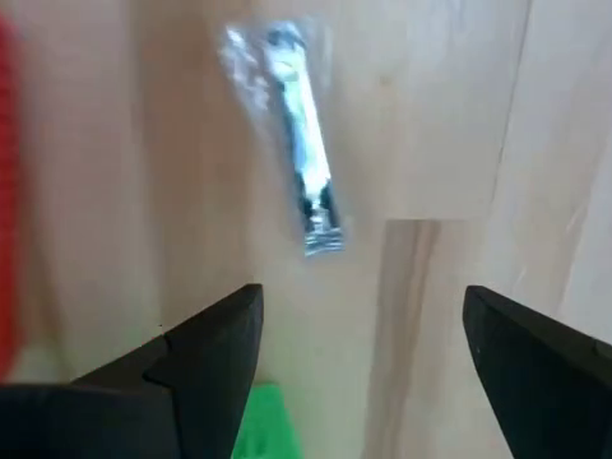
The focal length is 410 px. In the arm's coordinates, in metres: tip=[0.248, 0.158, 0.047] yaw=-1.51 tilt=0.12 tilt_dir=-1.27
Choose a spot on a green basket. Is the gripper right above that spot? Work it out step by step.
Green basket: pixel (267, 435)
Going straight down, the gripper lands at: (339, 239)
Gap right in the picture ~ -0.031 m
Gap up in the picture ~ -0.076 m
Picture right, in the arm's axes = (cos(yaw), sin(yaw)) = (cos(-1.51), sin(-1.51)) = (0.061, -0.998)
Picture up, in the arm's axes = (-sin(yaw), cos(yaw)) = (0.998, 0.061)
Move = gap right * picture right + gap up * picture up = -0.031 * (0.061, -0.998) + (-0.076) * (0.998, 0.061) = (-0.078, 0.026) m
Target = tip + move = (0.248, 0.158) + (-0.078, 0.026) = (0.170, 0.184) m
Distance to move = sqrt((-0.078)**2 + 0.026**2) = 0.082 m
Lined up (within 0.02 m)? 0.082 >= 0.02, so no
